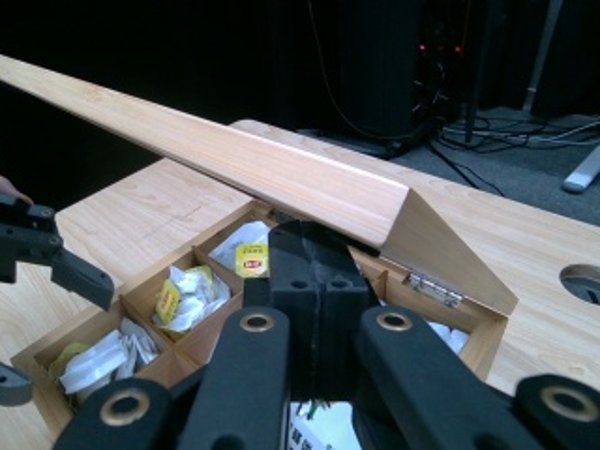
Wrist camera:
Give the pixel coordinates of the lid.
(246, 169)
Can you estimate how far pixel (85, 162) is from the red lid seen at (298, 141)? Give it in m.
This photo doesn't show any red lid.
Can you tell how far pixel (557, 44) is from the camera? Give it in m.
1.85 metres, roughly.
Guess how far pixel (374, 77) is from the lens. Give it in m.
I'd estimate 1.64 metres.
